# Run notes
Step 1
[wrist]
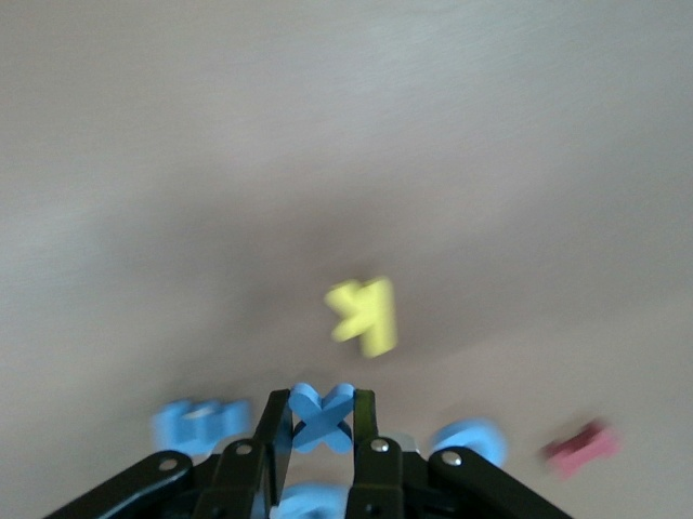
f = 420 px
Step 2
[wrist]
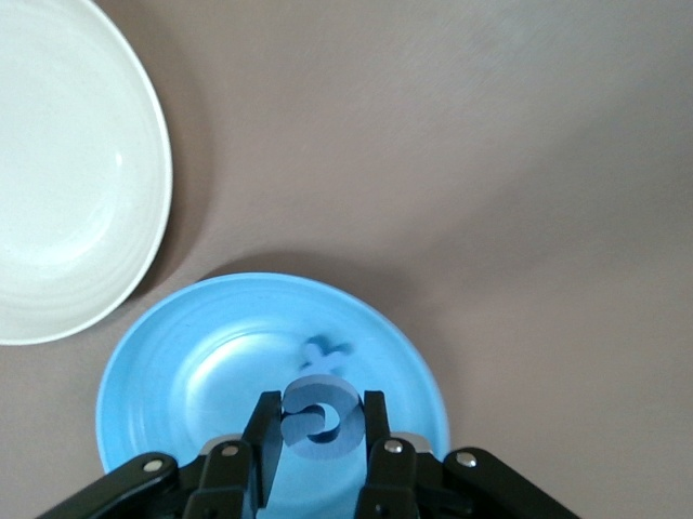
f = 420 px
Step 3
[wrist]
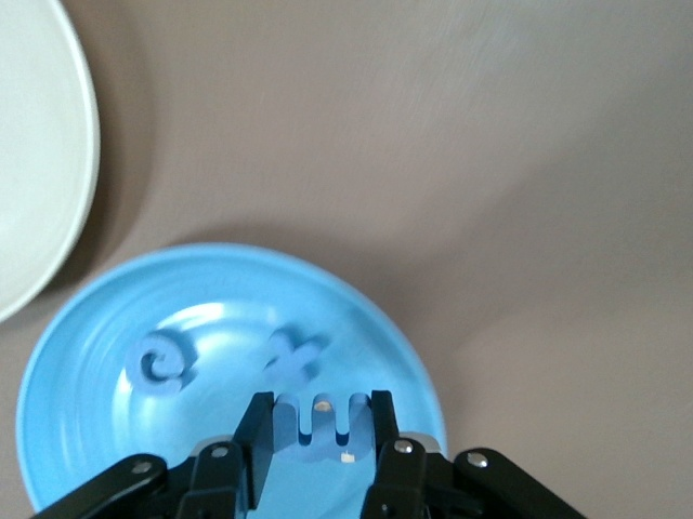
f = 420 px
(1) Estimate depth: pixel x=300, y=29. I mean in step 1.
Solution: 6.3 inches
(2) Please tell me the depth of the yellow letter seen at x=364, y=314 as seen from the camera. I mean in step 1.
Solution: 7.2 inches
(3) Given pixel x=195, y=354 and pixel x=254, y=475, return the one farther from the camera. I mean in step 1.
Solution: pixel x=195, y=354
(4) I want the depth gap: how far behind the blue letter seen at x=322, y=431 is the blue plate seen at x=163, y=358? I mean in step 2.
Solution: 3.6 inches
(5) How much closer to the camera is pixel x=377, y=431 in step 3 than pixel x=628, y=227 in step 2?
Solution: 3.9 inches
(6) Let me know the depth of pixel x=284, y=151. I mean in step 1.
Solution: 6.7 inches
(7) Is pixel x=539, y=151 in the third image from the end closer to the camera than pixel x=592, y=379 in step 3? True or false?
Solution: true
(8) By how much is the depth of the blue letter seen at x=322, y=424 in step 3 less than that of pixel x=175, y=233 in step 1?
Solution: 1.2 inches
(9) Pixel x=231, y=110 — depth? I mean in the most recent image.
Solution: 7.6 inches
